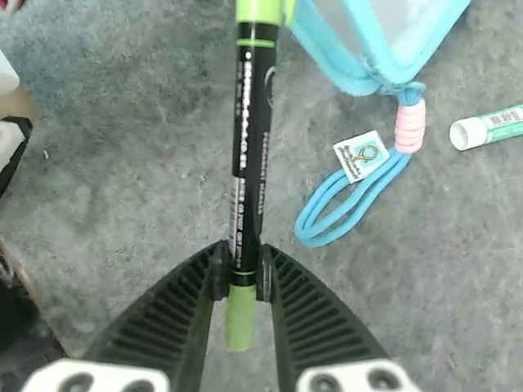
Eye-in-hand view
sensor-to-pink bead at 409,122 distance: 20.4 centimeters
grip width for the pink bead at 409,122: 1.5 centimeters
